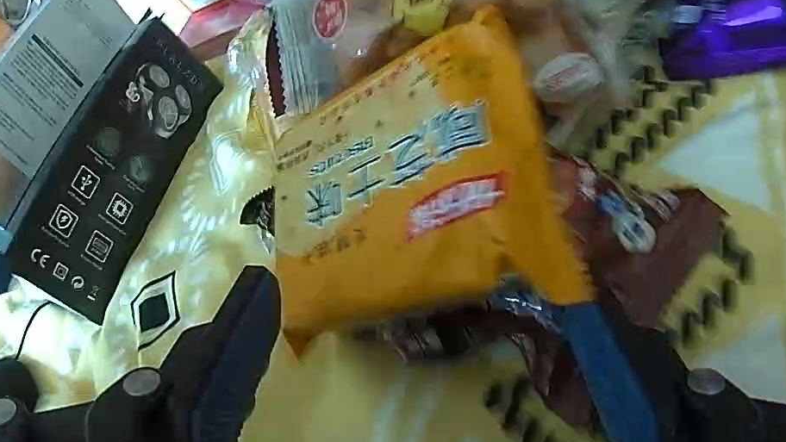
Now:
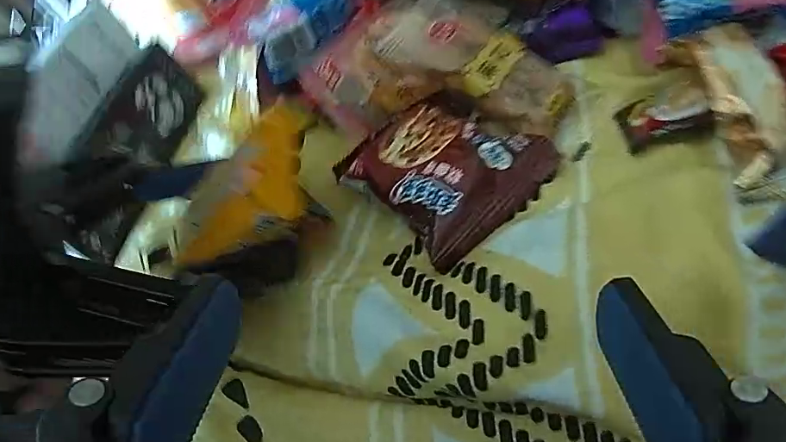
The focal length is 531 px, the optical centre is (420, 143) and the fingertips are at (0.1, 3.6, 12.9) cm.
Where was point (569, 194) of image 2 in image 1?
[777, 304]
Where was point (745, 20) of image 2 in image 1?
out of view
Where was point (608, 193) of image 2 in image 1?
out of view
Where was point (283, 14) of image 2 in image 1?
out of view
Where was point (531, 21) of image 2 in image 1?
[689, 6]
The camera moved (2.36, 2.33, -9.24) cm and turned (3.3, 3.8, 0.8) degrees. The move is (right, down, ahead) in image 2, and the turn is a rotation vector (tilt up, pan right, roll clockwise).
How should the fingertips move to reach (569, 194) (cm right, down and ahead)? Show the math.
Same point in image 1: (777, 304)
Lens distortion: too large to triangulate
Depth by eye ≈ 19.7 cm
Right of the camera ≈ 5.7 cm
Down from the camera ≈ 1.9 cm
From the fingertips = (right, down, depth) − fingertips = (5.7, 1.9, 19.7) − (0.1, 3.6, 12.9) = (5.6, -1.7, 6.8) cm
Is that point where the fingertips would close? no
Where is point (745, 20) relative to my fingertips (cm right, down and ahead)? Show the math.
Same point in image 1: out of view, so can't triangulate
Depth by eye ≈ 16.8 cm
Right of the camera ≈ 12.2 cm
Down from the camera ≈ -4.6 cm
From the fingertips = (right, down, depth) − fingertips = (12.2, -4.6, 16.8) − (0.1, 3.6, 12.9) = (12.1, -8.2, 3.9) cm
Is that point where the fingertips would close? no
